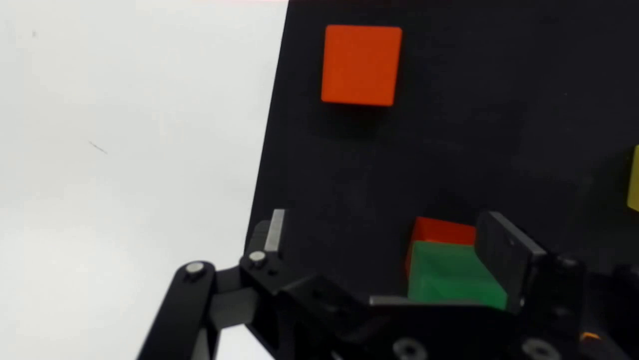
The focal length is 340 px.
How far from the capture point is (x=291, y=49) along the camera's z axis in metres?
0.282

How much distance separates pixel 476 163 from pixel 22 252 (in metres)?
0.486

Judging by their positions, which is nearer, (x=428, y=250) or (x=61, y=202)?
(x=428, y=250)

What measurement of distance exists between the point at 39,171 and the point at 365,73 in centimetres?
34.8

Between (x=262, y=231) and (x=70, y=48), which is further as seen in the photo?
(x=70, y=48)

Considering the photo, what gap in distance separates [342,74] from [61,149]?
0.975 feet

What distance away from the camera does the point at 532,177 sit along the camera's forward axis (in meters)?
0.277

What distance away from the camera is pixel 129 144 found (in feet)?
1.080

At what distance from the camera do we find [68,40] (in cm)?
31.0

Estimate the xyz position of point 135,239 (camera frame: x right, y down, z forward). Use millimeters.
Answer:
(-187, 63, 358)

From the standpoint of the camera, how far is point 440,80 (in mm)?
269

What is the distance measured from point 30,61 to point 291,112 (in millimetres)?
253

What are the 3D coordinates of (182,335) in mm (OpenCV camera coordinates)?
(-31, 37, 82)

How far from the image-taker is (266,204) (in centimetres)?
32.3

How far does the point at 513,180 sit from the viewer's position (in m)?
0.280

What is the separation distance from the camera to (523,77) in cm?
25.9

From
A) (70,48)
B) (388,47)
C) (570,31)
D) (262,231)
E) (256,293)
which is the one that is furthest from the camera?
(70,48)

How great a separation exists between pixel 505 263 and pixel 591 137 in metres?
0.198

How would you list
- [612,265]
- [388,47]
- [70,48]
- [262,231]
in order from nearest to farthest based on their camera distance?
[262,231] → [388,47] → [612,265] → [70,48]

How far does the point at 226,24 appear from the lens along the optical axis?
0.285m

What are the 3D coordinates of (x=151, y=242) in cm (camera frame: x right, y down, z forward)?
(-17.0, 6.5, 35.7)

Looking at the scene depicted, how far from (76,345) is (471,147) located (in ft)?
1.619
